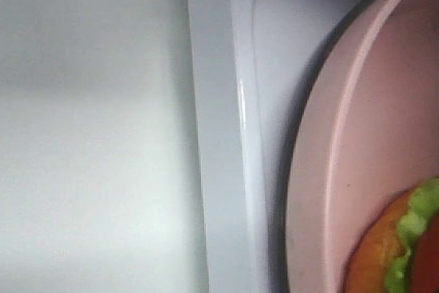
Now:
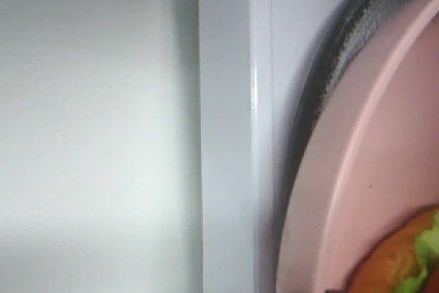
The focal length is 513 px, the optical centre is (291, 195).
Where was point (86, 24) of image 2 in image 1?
[97, 70]
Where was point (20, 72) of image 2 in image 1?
[42, 117]
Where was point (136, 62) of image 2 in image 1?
[143, 100]
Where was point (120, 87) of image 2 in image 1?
[130, 123]
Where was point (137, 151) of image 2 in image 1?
[148, 178]
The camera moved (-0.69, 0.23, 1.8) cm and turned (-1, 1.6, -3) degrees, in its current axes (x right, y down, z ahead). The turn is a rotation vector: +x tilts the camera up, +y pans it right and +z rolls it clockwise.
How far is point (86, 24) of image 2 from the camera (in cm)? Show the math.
In image 1: (97, 70)
Lens distortion: small
Corrected for the turn = (97, 70) rotated by (1, -1.6, 3) degrees = (87, 49)
Parallax in y = 49 - 24 = 25 px
Pixels from centre = 49 - 195 = -146 px
Depth = (focal length * move down - pixels from centre * move ahead) / parallax = (513 * 0.23 - (-146) * 1.8) / 25 = (117.99 - (-262.8)) / 25 = 380.79 / 25 = 15.2 cm
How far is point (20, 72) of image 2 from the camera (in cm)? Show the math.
In image 1: (42, 117)
Lens distortion: small
Corrected for the turn = (42, 117) rotated by (1, -1.6, 3) degrees = (28, 93)
Parallax in y = 93 - 72 = 21 px
Pixels from centre = 93 - 195 = -102 px
Depth = (focal length * move down - pixels from centre * move ahead) / parallax = (513 * 0.23 - (-102) * 1.8) / 21 = (117.99 - (-183.6)) / 21 = 301.59 / 21 = 14.4 cm
